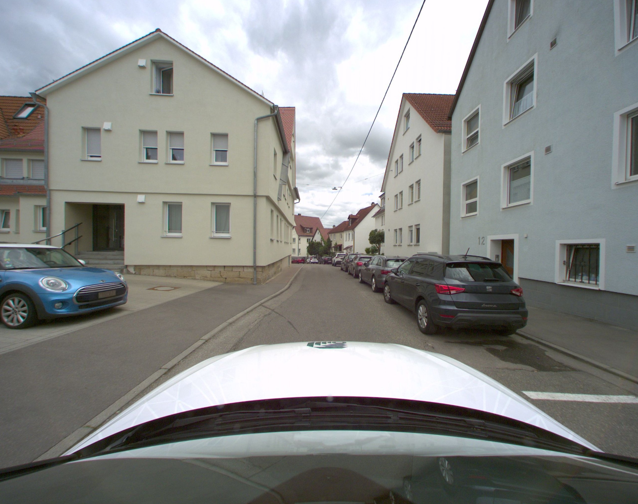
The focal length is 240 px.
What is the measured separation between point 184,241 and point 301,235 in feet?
179

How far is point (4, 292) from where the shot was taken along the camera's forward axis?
4.21 metres

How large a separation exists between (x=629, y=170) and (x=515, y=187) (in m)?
2.83

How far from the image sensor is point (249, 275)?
34.6 feet

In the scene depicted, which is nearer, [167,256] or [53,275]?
[53,275]

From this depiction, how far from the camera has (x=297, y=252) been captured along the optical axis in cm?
6455

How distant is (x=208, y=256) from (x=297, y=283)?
422 cm

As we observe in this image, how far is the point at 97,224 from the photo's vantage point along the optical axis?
37.8 feet

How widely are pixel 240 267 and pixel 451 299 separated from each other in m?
8.59

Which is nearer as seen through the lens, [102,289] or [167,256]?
[102,289]

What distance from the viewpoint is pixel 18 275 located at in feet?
14.1

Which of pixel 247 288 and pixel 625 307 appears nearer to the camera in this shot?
pixel 625 307

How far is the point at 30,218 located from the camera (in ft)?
35.7

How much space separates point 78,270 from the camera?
4998 millimetres

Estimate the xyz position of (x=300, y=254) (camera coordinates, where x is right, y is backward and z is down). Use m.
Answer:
(-4.82, -64.96, 0.75)

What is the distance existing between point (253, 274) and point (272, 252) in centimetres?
184

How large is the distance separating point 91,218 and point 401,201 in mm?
18510

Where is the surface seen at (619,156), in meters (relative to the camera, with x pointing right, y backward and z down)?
(6.27, -4.89, -1.98)

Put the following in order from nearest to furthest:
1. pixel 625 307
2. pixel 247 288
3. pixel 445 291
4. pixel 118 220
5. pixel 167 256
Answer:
pixel 445 291
pixel 625 307
pixel 247 288
pixel 167 256
pixel 118 220

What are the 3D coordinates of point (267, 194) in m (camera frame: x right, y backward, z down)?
(-2.17, -10.31, -2.42)

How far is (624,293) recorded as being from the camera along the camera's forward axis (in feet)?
15.6

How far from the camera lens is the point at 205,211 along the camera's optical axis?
32.6ft

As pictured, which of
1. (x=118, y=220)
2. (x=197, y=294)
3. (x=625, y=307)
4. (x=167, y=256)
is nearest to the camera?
(x=625, y=307)
